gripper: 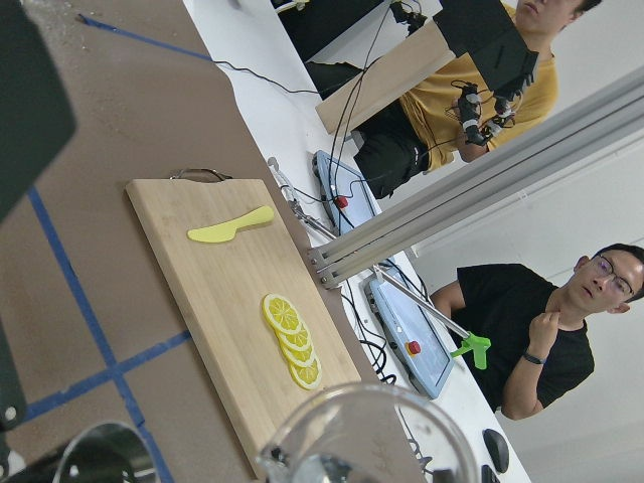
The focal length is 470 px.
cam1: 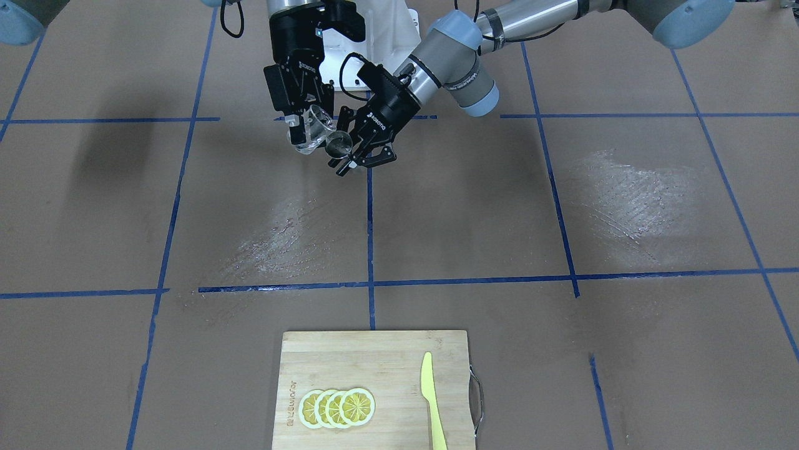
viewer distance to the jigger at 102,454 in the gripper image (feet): 0.5
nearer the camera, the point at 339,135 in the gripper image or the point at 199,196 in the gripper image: point at 199,196 in the gripper image
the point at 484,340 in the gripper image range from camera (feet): 4.1
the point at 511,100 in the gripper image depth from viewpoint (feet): 3.9
